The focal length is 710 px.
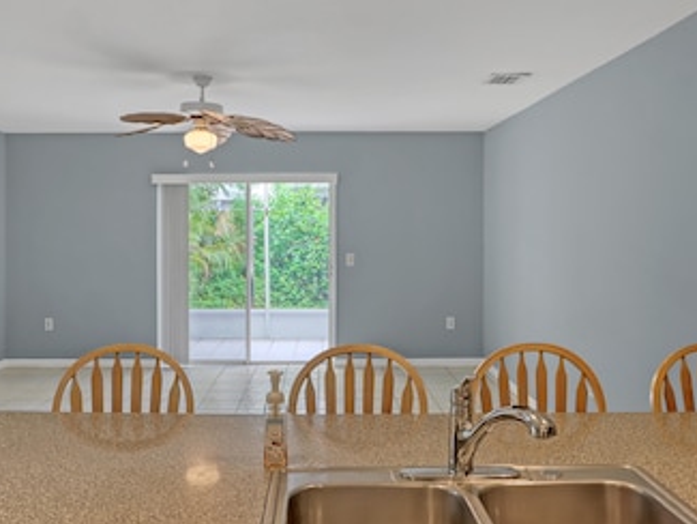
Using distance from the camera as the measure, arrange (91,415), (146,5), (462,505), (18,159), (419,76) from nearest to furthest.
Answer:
(462,505)
(91,415)
(146,5)
(419,76)
(18,159)

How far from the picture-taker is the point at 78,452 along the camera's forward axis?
1736 mm

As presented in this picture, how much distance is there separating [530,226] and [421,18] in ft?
9.82

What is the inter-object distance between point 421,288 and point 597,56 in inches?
147

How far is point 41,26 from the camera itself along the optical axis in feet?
10.8

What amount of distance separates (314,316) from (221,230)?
135 cm

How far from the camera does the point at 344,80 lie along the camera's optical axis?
4.65 meters

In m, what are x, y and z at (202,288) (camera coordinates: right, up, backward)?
(-1.57, -0.27, -7.54)

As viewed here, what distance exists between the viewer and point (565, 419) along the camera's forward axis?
2085 mm

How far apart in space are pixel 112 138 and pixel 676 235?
223 inches

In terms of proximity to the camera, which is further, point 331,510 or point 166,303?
point 166,303

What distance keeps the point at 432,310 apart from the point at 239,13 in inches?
191

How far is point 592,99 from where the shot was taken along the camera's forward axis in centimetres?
452

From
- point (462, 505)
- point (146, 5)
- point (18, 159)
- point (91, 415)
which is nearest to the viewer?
point (462, 505)

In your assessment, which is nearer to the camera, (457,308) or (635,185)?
(635,185)

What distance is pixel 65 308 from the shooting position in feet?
24.1

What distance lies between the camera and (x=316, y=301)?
7.61 m

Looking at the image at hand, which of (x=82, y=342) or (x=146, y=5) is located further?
(x=82, y=342)

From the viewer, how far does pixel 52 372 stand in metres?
7.12

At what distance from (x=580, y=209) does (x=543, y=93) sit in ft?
3.40

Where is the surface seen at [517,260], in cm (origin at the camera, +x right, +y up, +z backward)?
(147, 3, -626)

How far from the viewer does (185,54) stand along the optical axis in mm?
3832

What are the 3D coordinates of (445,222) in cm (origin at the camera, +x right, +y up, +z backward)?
(100, 43, -745)
